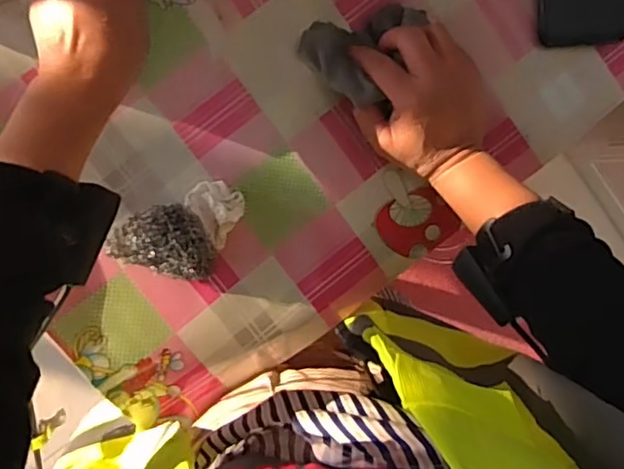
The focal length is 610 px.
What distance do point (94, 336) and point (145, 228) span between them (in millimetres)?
97

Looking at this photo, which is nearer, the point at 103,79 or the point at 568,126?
the point at 103,79

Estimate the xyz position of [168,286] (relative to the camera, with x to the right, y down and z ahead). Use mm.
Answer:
(-117, 42, 494)

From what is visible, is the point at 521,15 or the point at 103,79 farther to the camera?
the point at 521,15

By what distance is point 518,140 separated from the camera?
532 millimetres

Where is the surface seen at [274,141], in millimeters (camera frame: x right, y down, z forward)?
(-32, -78, 508)

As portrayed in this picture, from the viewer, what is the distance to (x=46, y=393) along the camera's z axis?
0.857 meters

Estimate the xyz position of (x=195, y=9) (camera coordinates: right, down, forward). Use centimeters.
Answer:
(-9.5, -18.4, 49.3)

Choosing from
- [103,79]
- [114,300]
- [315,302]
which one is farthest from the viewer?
[315,302]

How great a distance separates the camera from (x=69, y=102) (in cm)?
37.6

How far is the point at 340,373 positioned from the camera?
1.759 feet

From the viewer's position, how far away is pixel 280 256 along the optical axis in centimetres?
51.6

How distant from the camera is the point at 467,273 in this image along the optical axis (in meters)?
0.498

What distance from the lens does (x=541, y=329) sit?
0.413 meters

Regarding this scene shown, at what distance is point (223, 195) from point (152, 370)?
153 millimetres

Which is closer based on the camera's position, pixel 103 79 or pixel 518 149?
pixel 103 79

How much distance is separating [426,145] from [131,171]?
0.240 metres

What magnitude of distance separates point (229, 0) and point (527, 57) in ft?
0.860

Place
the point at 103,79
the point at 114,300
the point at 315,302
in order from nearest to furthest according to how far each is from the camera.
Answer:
the point at 103,79, the point at 114,300, the point at 315,302

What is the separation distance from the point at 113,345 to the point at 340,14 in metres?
0.328

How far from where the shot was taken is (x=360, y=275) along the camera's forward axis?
53.6 centimetres

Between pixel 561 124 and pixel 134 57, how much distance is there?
36.7cm

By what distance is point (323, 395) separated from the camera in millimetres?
395
